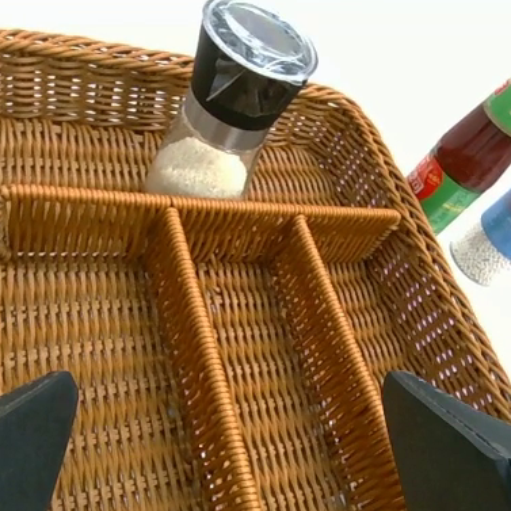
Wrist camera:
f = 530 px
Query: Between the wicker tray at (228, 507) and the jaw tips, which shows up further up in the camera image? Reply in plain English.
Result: In the camera image, the jaw tips appear further up.
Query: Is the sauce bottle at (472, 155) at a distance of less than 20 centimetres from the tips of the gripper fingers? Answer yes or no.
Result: no
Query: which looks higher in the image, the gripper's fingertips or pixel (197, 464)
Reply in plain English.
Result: The gripper's fingertips are higher in the image.
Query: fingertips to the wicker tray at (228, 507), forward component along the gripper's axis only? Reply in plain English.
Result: Still 0.6 centimetres.
